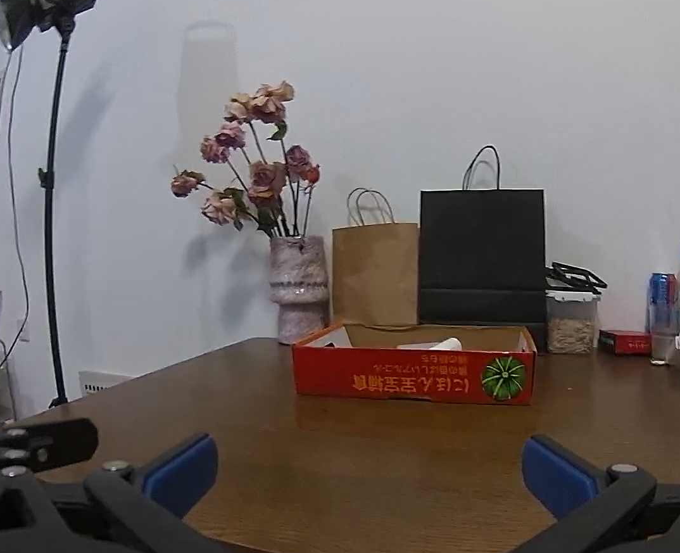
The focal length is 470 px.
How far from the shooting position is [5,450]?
0.116m

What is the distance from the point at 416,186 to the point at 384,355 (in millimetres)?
543

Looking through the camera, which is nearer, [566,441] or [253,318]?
[566,441]

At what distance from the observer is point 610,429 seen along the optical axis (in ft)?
1.453

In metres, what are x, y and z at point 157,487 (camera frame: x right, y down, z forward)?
(-0.040, 0.044, 0.088)

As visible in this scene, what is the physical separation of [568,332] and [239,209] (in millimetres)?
735

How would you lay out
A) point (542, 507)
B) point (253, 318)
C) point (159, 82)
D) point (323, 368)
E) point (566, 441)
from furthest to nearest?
point (159, 82) > point (253, 318) > point (323, 368) > point (566, 441) > point (542, 507)

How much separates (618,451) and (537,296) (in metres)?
0.493

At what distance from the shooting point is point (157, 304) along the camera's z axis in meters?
1.314

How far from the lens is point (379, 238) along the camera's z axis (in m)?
1.016

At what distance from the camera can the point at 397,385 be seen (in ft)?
1.964

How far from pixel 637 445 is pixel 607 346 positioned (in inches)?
19.63

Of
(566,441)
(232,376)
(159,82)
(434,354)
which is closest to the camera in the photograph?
(566,441)

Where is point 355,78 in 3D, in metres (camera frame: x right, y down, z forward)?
(0.031, -0.482, 1.074)

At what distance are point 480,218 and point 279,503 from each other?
70.1cm

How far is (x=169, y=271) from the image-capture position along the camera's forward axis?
4.238 ft

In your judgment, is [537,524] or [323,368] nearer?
[537,524]

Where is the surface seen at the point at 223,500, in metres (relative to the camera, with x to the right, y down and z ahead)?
(-0.098, 0.180, 0.346)

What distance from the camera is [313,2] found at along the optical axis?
1.105 m

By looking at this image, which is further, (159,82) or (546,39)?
(159,82)

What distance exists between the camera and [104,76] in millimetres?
1380

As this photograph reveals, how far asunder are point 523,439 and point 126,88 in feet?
4.882

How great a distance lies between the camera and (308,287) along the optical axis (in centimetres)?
101.9
